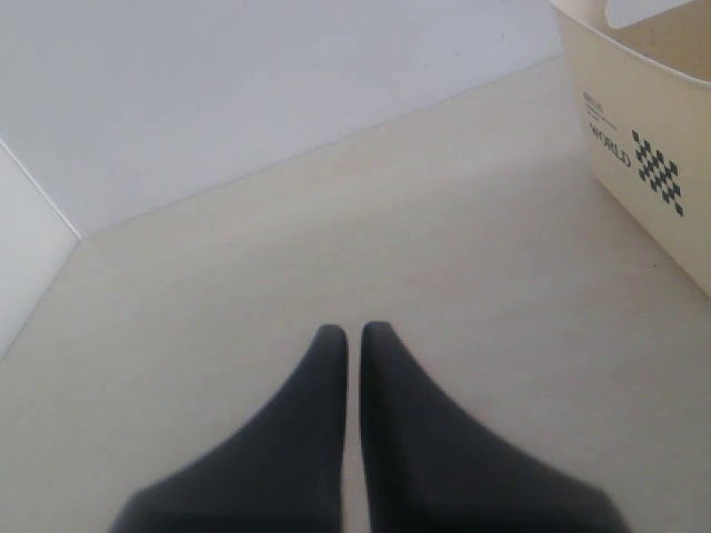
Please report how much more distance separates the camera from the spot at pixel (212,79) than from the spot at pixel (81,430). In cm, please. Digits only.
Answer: 20.5
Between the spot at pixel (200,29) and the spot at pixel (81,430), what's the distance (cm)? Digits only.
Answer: 42.4
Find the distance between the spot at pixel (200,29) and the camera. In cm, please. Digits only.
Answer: 61.0
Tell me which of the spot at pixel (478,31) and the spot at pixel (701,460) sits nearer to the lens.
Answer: spot at pixel (701,460)
